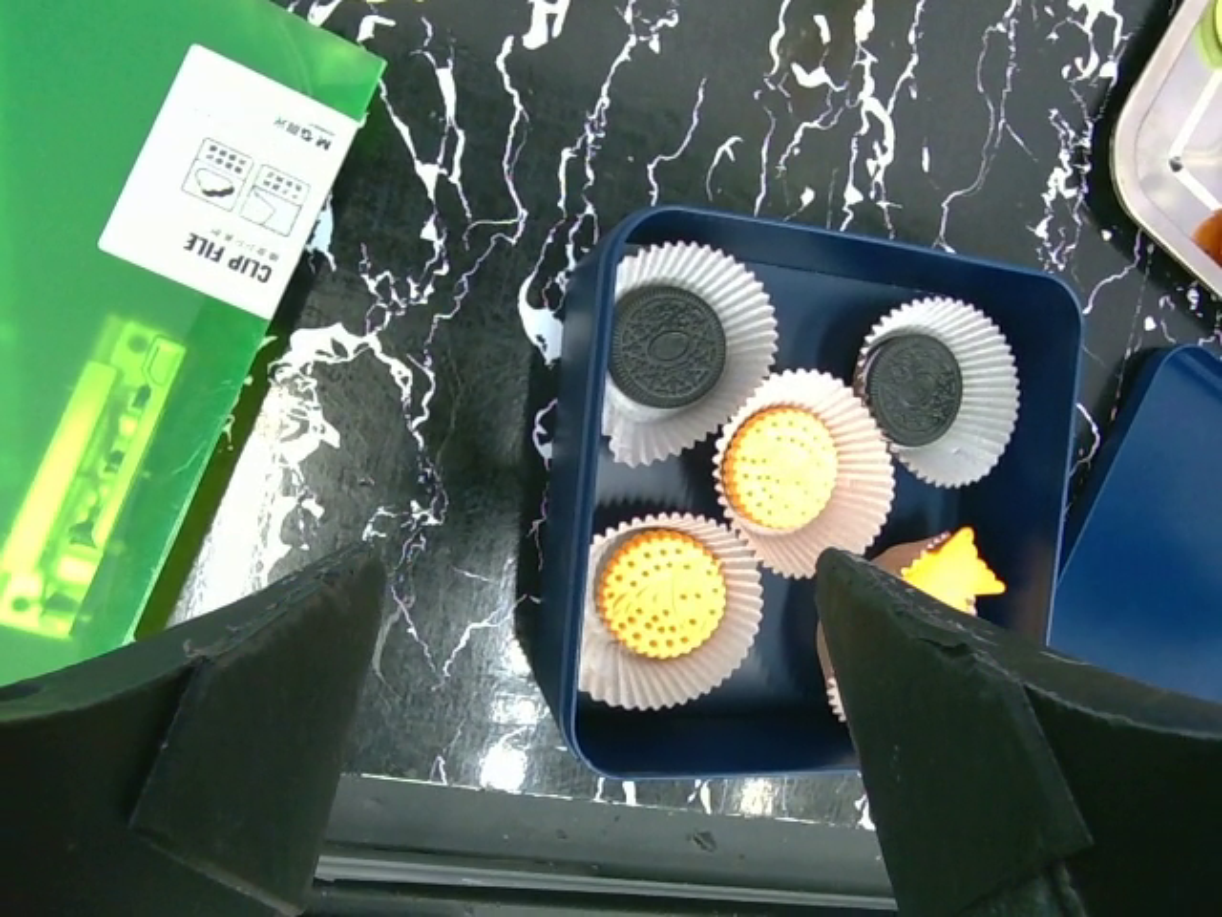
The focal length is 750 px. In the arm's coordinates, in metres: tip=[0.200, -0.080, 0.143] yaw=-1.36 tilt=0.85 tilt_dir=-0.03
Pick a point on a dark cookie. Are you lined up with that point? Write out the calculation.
Dark cookie: pixel (669, 339)
Going straight down, the gripper lands at: (513, 498)
Offset right in the image ≈ 0.055 m
Offset up in the image ≈ 0.060 m
Image right, in the arm's axes = (cos(yaw), sin(yaw)) = (cos(-1.36), sin(-1.36)) = (0.209, -0.978)
Image up, in the arm's axes = (-sin(yaw), cos(yaw)) = (0.978, 0.209)
Move = offset right * image right + offset up * image up = 0.055 * (0.209, -0.978) + 0.060 * (0.978, 0.209) = (0.070, -0.041) m
Target = tip + move = (0.200, -0.080) + (0.070, -0.041) = (0.270, -0.121) m
Length of the move = sqrt(0.070^2 + (-0.041)^2) = 0.081 m
Lined up (within 0.02 m)? 0.081 >= 0.02, so no
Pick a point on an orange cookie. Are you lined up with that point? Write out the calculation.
Orange cookie: pixel (659, 597)
Going straight down, the gripper lands at: (513, 498)
Offset right in the image ≈ 0.053 m
Offset up in the image ≈ -0.036 m
Image right, in the arm's axes = (cos(yaw), sin(yaw)) = (cos(-1.36), sin(-1.36)) = (0.209, -0.978)
Image up, in the arm's axes = (-sin(yaw), cos(yaw)) = (0.978, 0.209)
Move = offset right * image right + offset up * image up = 0.053 * (0.209, -0.978) + (-0.036) * (0.978, 0.209) = (-0.024, -0.059) m
Target = tip + move = (0.200, -0.080) + (-0.024, -0.059) = (0.176, -0.139) m
Length of the move = sqrt((-0.024)^2 + (-0.059)^2) = 0.064 m
Lined up (within 0.02 m)? 0.064 >= 0.02, so no
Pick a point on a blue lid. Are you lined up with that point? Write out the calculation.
Blue lid: pixel (1138, 593)
Going straight down, the gripper lands at: (513, 498)
Offset right in the image ≈ 0.306 m
Offset up in the image ≈ -0.049 m
Image right, in the arm's axes = (cos(yaw), sin(yaw)) = (cos(-1.36), sin(-1.36)) = (0.209, -0.978)
Image up, in the arm's axes = (-sin(yaw), cos(yaw)) = (0.978, 0.209)
Move = offset right * image right + offset up * image up = 0.306 * (0.209, -0.978) + (-0.049) * (0.978, 0.209) = (0.016, -0.310) m
Target = tip + move = (0.200, -0.080) + (0.016, -0.310) = (0.216, -0.390) m
Length of the move = sqrt(0.016^2 + (-0.310)^2) = 0.310 m
Lined up (within 0.02 m)? 0.310 >= 0.02, so no
